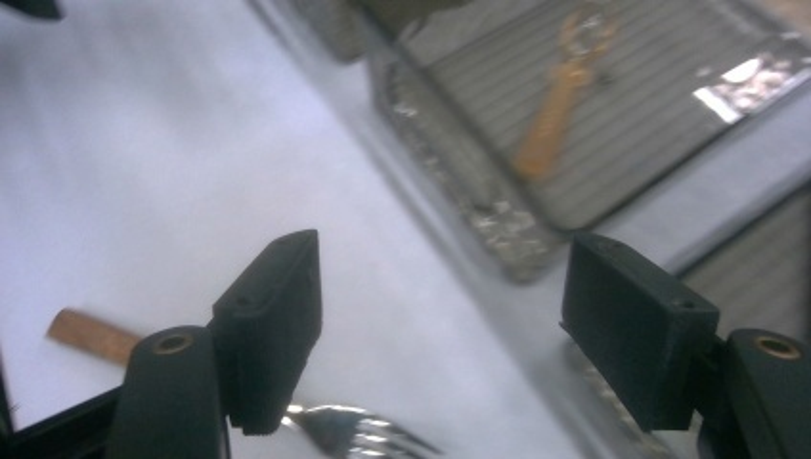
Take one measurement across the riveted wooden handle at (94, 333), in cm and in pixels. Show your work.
True size ≈ 1.5 cm
Endpoints: (88, 350), (99, 320)
Apparent size = √((99 − 88)² + (350 − 320)²) = 32 px
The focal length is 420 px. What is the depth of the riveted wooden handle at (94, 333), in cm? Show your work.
Depth = focal length × true size / apparent size = 420 × 1.5 / 32 = 19.7 cm
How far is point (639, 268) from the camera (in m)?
0.079
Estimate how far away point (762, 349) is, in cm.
6.2
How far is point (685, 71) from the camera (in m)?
0.262
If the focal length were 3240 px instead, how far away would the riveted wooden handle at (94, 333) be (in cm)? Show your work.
Depth = focal length × true size / apparent size = 3240 × 1.5 / 32 = 151.9 cm
